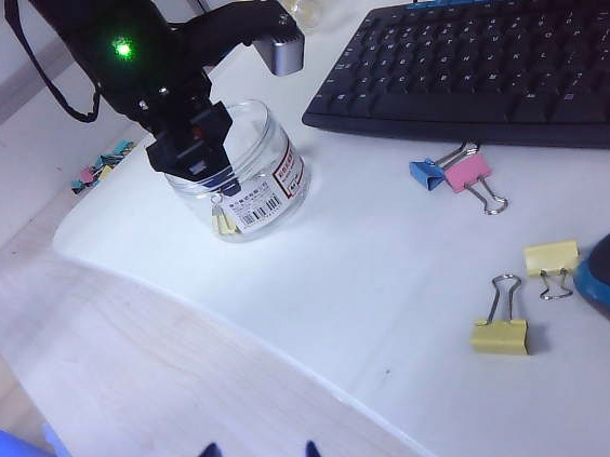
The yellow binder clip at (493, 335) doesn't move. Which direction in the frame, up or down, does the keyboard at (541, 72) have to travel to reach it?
down
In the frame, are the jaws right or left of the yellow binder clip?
left
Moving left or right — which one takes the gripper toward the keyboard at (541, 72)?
right
